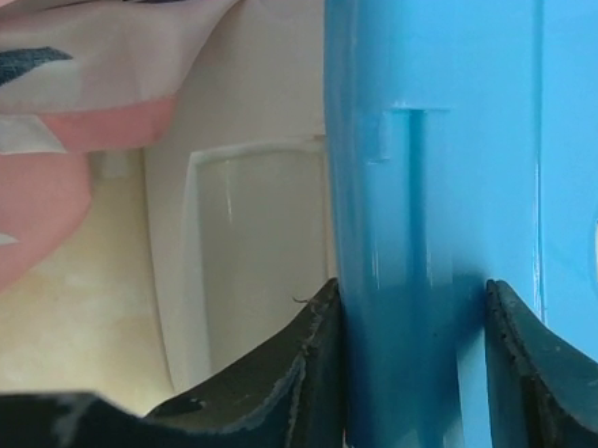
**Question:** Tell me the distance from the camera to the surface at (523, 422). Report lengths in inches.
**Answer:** 3.4 inches

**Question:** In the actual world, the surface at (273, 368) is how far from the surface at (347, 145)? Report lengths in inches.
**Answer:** 1.8 inches

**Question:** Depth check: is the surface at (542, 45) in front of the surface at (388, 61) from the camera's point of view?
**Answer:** no

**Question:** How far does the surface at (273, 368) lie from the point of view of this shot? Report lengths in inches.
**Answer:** 3.6 inches

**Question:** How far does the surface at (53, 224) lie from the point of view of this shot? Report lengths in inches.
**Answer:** 8.9 inches

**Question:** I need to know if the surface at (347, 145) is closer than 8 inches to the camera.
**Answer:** yes

